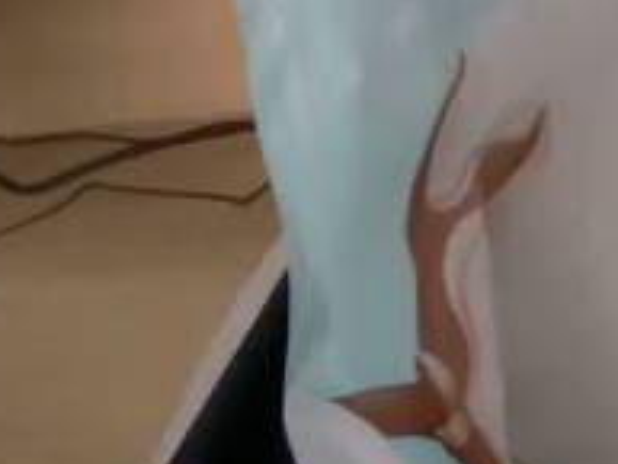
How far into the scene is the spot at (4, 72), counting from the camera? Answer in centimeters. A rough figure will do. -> 69
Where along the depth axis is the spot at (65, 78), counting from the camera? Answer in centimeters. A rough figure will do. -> 67
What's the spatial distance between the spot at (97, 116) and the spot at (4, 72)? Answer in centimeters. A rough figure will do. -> 7
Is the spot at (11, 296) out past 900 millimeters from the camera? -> no
